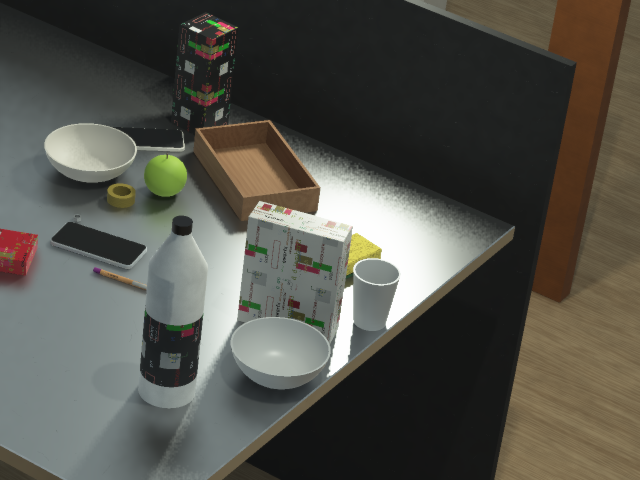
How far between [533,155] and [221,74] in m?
0.581

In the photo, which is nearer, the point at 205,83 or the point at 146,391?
the point at 146,391

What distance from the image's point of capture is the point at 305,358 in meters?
3.544

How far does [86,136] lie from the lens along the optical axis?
4010 millimetres

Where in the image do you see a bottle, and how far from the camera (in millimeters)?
(173, 319), 3332 millimeters

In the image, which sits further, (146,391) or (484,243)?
(484,243)

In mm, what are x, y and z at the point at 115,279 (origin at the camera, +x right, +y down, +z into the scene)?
(-336, 65, 3693)

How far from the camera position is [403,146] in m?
4.153

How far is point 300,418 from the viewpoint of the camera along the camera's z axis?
4.593 metres

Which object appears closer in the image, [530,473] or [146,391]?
[146,391]

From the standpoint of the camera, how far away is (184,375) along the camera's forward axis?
11.145 ft

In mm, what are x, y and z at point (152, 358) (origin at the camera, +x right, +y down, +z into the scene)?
(-252, 178, 3381)

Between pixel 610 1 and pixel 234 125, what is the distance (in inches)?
48.49

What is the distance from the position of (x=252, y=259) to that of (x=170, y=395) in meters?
0.284

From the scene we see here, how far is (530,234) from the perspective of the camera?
4073 millimetres

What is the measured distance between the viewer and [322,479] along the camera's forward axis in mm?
4629

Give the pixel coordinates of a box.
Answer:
(204, 73)

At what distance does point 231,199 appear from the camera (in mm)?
3915

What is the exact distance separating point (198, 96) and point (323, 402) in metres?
0.785
